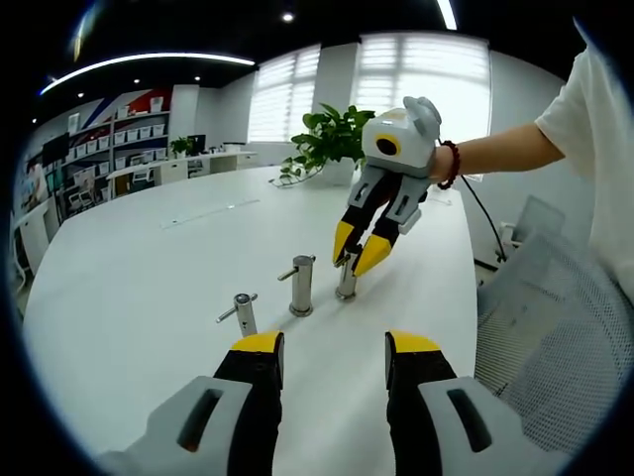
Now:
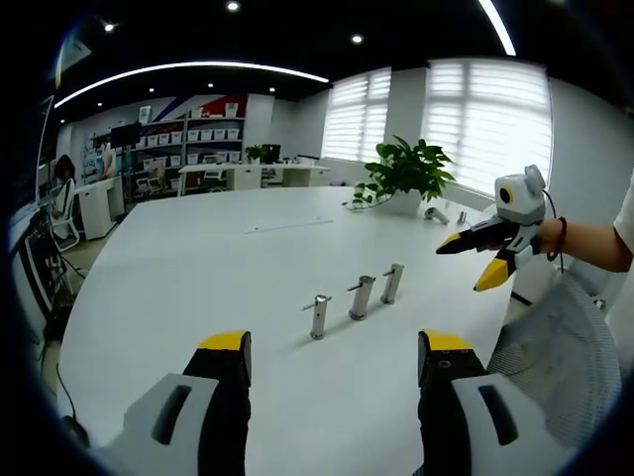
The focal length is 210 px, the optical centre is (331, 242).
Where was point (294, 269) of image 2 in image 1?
[216, 261]
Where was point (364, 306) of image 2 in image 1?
[307, 297]
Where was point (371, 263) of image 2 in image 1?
[308, 240]
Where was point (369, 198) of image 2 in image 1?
[297, 172]
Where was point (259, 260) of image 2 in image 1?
[176, 258]
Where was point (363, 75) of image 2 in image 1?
[290, 55]
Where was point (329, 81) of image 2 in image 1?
[255, 64]
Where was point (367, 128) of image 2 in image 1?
[293, 107]
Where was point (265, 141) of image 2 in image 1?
[191, 132]
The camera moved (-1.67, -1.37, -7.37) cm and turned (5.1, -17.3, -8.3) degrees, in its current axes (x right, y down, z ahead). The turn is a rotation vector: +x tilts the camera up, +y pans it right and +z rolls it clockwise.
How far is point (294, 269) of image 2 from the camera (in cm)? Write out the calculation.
In image 1: (216, 261)
Lens distortion: too large to triangulate
Depth by eye ≈ 39.0 cm
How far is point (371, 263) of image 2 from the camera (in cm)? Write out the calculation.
In image 1: (308, 240)
Lens distortion: small
Corrected for the turn = (308, 240) rotated by (-5.1, 17.3, 8.3) degrees = (371, 260)
Disparity in y = 260 − 263 = -3 px, too small to triangulate
Depth by eye ≈ 44.9 cm
